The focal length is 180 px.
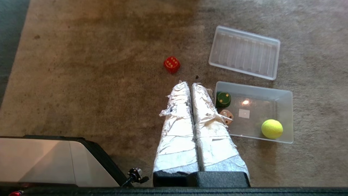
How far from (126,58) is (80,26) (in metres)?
0.262

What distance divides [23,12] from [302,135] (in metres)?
1.269

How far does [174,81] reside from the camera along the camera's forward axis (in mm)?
692

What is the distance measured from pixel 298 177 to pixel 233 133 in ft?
0.878

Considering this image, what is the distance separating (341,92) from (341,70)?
0.097 metres

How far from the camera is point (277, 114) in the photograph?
657mm

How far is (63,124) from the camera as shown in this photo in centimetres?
65.6

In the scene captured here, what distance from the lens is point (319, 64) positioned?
2.338 ft

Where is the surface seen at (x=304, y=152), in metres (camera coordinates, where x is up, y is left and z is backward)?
(-0.193, -0.475, -0.628)

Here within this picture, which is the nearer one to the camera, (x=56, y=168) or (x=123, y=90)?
(x=56, y=168)

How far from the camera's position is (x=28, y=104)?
0.675 metres

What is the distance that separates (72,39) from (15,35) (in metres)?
0.246

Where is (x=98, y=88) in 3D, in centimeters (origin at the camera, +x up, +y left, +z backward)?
(4.4, 29.6, -68.8)

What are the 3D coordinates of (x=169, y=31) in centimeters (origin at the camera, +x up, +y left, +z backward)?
(29.1, 2.2, -74.8)

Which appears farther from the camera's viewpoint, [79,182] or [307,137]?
[307,137]

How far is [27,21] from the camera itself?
2.508 ft

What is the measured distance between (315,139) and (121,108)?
73.7cm

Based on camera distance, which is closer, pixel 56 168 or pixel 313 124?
pixel 56 168

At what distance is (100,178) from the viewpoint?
1.235 ft

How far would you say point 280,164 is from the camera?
0.619 metres

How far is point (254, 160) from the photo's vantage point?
622 mm
